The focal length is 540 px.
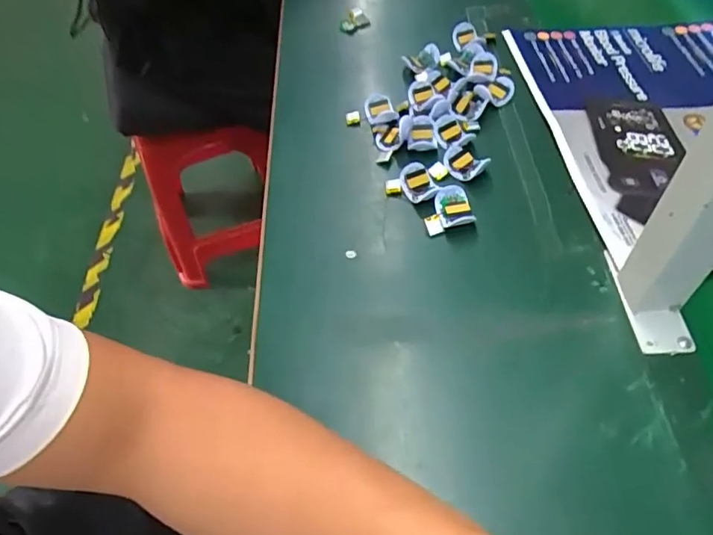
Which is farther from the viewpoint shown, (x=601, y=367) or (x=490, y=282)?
(x=490, y=282)

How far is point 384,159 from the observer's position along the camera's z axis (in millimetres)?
556

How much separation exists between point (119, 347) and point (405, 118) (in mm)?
349

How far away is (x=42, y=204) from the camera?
150.3cm

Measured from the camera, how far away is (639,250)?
1.315 feet

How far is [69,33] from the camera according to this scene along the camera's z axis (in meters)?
1.157

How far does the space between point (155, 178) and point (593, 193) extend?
955 millimetres

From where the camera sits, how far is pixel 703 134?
0.312 meters

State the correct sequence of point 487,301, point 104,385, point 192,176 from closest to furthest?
point 104,385 < point 487,301 < point 192,176

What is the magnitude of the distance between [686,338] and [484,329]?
5.80 inches

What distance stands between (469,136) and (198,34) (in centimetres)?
55.1

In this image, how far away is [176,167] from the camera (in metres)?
1.192

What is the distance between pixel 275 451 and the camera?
312mm

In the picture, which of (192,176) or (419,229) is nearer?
(419,229)

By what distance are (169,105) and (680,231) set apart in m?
0.955

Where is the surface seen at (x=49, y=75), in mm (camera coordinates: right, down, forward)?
(-718, -450, 1266)

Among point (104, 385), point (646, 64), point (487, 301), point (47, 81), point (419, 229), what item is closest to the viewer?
point (104, 385)

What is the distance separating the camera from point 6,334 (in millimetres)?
283

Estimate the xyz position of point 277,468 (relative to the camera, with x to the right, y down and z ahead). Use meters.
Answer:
(-0.044, 0.113, 0.304)

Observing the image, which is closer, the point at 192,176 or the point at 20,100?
the point at 20,100

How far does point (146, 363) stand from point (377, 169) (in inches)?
12.00

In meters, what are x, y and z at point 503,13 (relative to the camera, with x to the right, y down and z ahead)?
(0.186, -0.321, 0.684)

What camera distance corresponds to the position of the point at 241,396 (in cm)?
34.6
